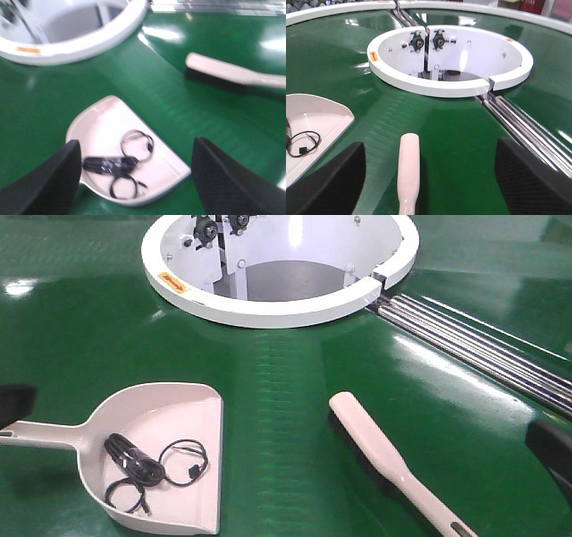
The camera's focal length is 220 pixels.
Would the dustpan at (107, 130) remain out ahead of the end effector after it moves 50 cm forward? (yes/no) No.
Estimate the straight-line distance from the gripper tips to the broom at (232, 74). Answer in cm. Distance is 41.0 cm.
